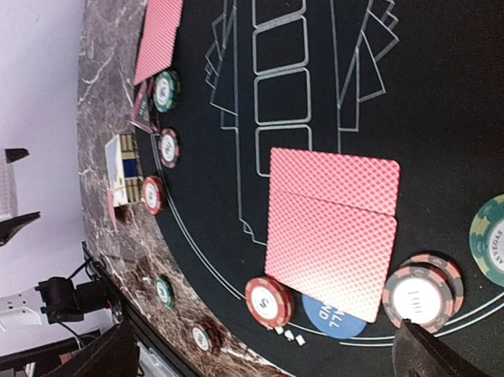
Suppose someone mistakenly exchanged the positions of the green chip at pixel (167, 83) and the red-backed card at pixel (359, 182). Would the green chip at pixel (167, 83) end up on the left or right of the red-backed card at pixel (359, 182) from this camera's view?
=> right
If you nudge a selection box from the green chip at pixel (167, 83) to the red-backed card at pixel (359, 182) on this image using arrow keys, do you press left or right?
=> right
